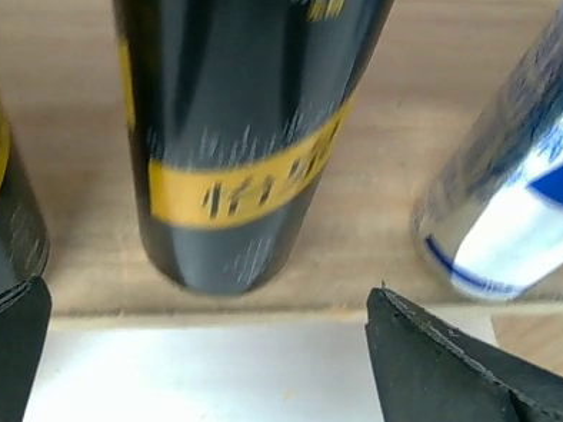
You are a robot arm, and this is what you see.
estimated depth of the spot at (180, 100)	4.3 in
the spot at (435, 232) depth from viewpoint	8.1 in
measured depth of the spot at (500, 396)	3.2 in
